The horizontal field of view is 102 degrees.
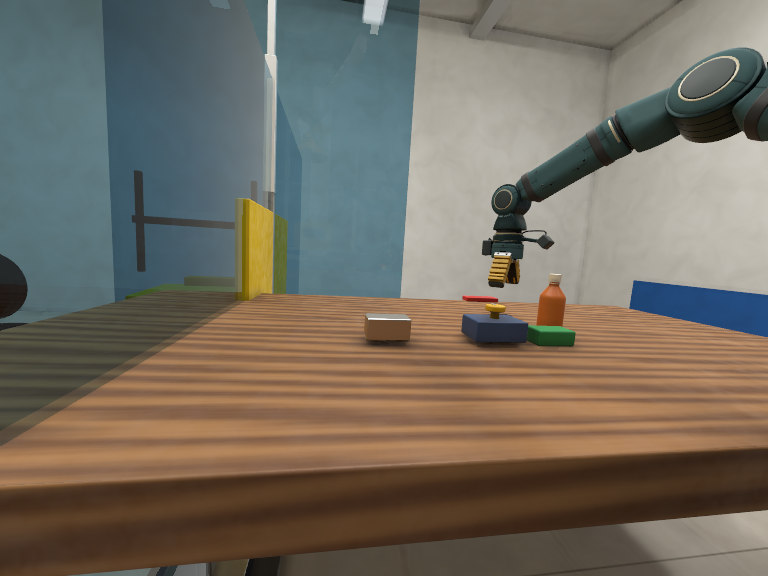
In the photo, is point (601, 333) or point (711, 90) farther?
point (601, 333)

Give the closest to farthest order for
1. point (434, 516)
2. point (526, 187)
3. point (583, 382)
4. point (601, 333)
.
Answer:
point (434, 516)
point (583, 382)
point (526, 187)
point (601, 333)

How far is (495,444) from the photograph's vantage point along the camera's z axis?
353mm

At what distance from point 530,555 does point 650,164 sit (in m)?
4.972

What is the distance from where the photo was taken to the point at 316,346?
2.169 ft

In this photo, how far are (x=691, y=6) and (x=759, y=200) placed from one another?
101.58 inches

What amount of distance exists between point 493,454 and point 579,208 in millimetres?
5801

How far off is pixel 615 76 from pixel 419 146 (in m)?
3.185

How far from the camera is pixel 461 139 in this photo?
461.9cm

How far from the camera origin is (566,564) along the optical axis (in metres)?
1.093

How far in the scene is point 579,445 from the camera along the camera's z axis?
36.1 cm

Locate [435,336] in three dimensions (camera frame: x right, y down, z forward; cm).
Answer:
(13.1, 12.4, 79.8)

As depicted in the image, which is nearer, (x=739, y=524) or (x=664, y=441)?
(x=664, y=441)

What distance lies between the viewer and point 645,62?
13.956ft

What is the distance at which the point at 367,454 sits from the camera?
1.058ft

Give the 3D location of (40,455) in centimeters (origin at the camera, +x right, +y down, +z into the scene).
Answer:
(-32.2, 15.7, 29.3)

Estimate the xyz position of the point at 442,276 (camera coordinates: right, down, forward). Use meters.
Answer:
(0.906, -0.178, 4.842)

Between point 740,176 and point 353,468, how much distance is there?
4865 mm

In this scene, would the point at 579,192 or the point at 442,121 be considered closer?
the point at 442,121

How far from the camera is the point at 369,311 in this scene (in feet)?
3.508

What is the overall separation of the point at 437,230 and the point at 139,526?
470.4 cm

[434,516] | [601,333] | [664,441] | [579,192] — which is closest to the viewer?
[434,516]

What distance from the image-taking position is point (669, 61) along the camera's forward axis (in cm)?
394.2
